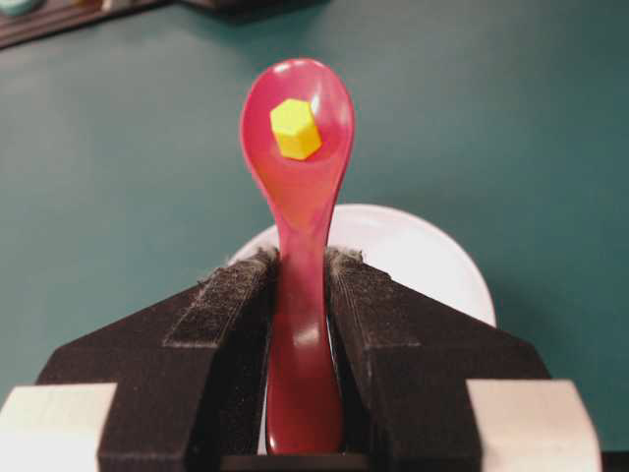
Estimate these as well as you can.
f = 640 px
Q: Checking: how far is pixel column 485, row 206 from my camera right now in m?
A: 0.426 meters
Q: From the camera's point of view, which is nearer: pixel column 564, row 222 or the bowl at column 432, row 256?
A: the bowl at column 432, row 256
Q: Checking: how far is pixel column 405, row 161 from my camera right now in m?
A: 0.460 meters
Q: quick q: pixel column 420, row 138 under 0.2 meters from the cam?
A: no
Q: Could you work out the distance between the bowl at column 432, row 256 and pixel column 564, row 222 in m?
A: 0.111 meters
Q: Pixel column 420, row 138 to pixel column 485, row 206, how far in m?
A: 0.077 meters
